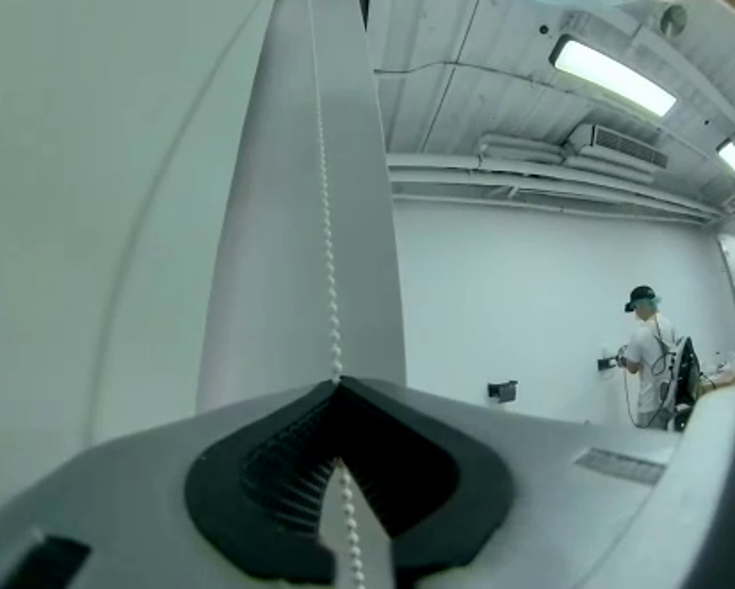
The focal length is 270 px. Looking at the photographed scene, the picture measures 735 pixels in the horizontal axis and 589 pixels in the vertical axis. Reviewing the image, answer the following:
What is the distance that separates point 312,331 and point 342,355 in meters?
0.033

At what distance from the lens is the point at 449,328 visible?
1.827 metres

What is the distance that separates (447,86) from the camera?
136.8cm

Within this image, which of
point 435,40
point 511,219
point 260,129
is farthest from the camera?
point 511,219

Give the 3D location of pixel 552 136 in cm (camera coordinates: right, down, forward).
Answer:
(152.5, -119.1, 174.5)

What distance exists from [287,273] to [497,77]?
1903 millimetres

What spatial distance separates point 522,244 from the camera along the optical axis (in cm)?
207.2

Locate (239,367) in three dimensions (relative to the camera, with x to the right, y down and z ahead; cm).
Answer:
(-11.1, 6.7, 21.9)

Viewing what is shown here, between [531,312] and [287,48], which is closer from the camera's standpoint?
[287,48]

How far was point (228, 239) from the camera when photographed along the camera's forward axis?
0.799 ft

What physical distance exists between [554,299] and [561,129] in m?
1.334

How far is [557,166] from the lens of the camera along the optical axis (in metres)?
1.761

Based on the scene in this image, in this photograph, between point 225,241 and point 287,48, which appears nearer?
point 225,241

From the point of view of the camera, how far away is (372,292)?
24.8cm

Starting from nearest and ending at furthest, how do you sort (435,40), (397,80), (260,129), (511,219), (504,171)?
(260,129), (435,40), (397,80), (504,171), (511,219)

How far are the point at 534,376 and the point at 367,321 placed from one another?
2074 mm

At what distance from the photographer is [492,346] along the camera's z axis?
1839 millimetres

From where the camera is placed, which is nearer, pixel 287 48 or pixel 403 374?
pixel 403 374

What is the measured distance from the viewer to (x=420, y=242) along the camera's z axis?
1.944 m

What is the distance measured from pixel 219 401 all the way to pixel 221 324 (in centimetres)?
6.9

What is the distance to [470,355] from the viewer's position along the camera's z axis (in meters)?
1.804

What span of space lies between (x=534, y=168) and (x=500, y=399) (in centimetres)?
161.8

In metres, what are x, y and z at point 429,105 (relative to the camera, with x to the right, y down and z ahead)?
(0.453, -1.229, 1.521)
